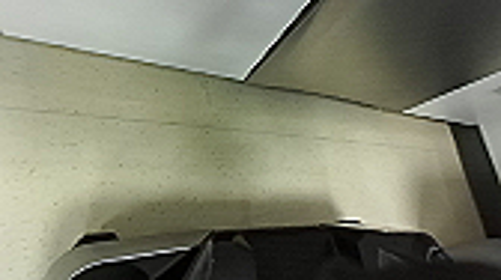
From the camera, how far is the beige speckled floor at (x=221, y=150)? Reply in plain English. Answer: Around 70.6 cm.
whether the spot at pixel (x=413, y=177) is farther from the viewer than the spot at pixel (x=108, y=70)
True or false? Answer: True.
Estimate the real-world distance between the beige speckled floor at (x=221, y=150) and the spot at pixel (x=159, y=168). Reply in plain English. Answer: I get 16.3 cm.
In this picture, how far from the camera is the spot at pixel (x=147, y=174)? Reply in plain English. Answer: I'd say 60.8 cm.
From the camera, how far is the spot at pixel (x=159, y=168)? Reply in plain English. Answer: That's 62.3 cm.
